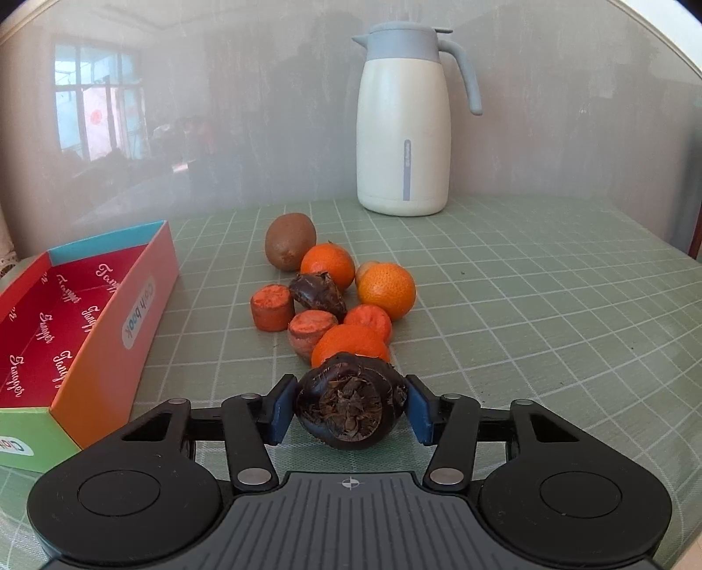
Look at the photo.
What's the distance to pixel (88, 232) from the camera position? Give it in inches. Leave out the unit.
17.6
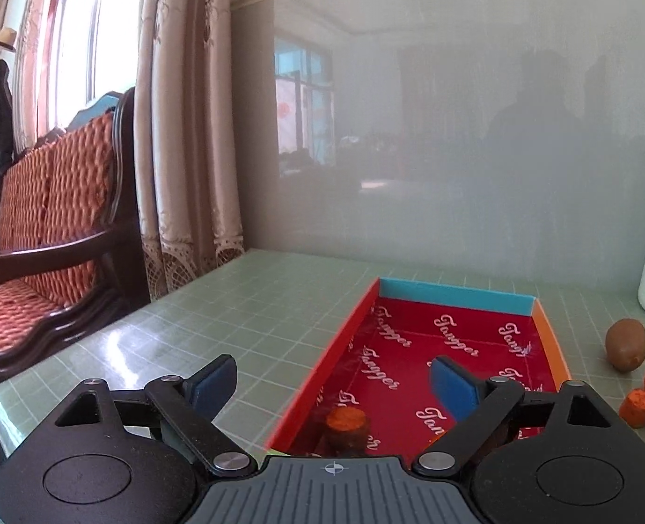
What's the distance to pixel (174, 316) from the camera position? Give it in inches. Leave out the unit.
15.2
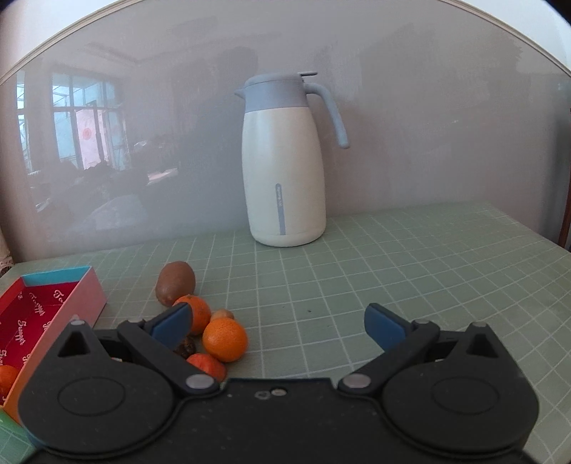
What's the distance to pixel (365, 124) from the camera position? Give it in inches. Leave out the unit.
17.8
